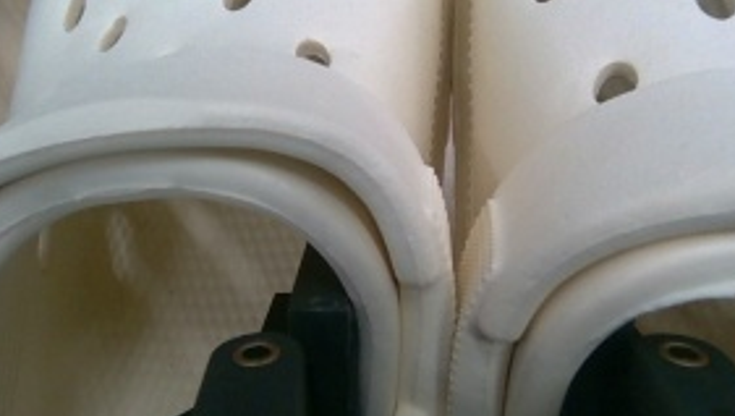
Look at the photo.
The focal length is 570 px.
I want to know how far the spot at pixel (618,1) is from the camera. [millimetres]
=> 90
Depth estimate for the spot at pixel (686,414), please. [millimetres]
=> 58
how far is the spot at pixel (644,226) from the spot at pixel (618,1) in real life
[millimetres]
=> 45
Looking at this photo, what's the depth of the spot at pixel (644,226) (millimetres)?
=> 62
